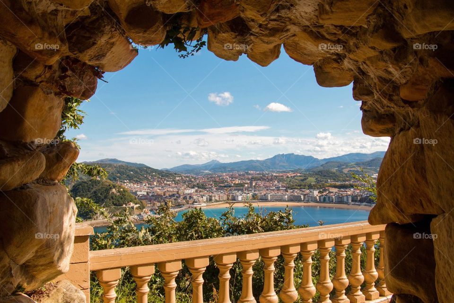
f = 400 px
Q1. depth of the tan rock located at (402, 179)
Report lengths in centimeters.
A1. 276.9 cm

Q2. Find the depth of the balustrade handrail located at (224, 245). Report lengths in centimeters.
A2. 350.3 cm

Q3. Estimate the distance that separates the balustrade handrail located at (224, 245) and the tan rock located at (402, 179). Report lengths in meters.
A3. 1.552 m

